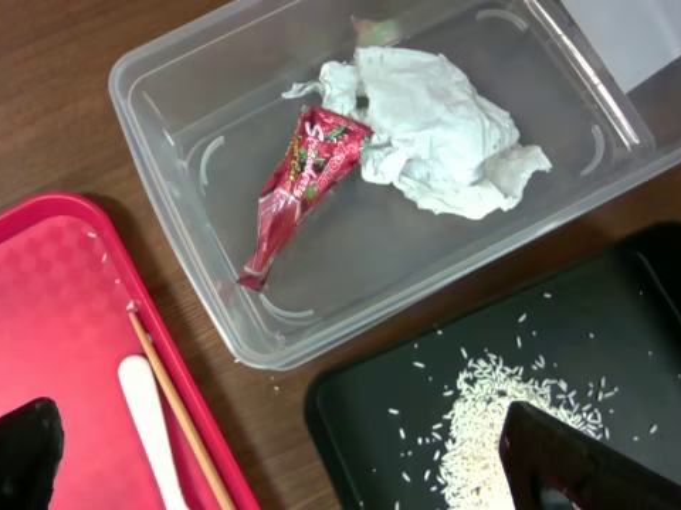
Prompt: Seen from my wrist camera, is the white tissue @ x=444, y=153 above or below my line, and how far (mm)? Roughly is fine. Return JSON. Count down as positive.
Response: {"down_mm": -12}

Prompt: I want to know how far the white tissue @ x=444, y=153 is from the camera. Answer in mm. Roughly is fine. Return JSON.
Response: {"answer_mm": 275}

Prompt: Is the red wrapper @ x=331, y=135 beyond where the jaws end up after a 100 mm advance along their pointing direction? Return JSON.
Response: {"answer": true}

Prompt: Before approaching the red wrapper, how far must I move horizontally and vertically to be lined up (mm)? Roughly is fine. Return JSON. Positive means right and down.
Response: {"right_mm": 33, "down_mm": -14}

Prompt: is the white tissue @ x=444, y=153 left of the jaws
Return JSON.
Response: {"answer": false}

Prompt: teleop check: sideways distance from claw to the black tray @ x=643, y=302 (mm)? Roughly is fine. Return JSON. Positive means right.
Response: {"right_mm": 246}

Prompt: How far is the black tray beyond where the jaws currently end, along the gripper axis (mm)? Roughly is fine. Return JSON.
Response: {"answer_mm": 200}

